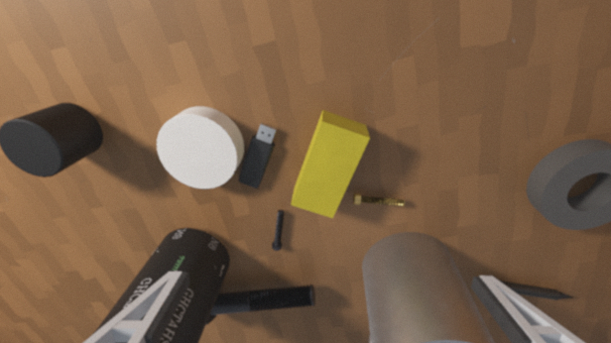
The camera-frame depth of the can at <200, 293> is 0.232 m.
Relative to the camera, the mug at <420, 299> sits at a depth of 0.205 m.
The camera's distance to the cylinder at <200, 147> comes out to 0.221 m.
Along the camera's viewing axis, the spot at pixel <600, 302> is 0.288 m out.
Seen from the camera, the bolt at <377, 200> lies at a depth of 0.246 m.
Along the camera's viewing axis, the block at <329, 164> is 0.213 m out.
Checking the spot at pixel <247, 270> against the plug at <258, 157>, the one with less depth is the plug at <258, 157>.
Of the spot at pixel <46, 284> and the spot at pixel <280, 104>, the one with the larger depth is the spot at pixel <46, 284>.
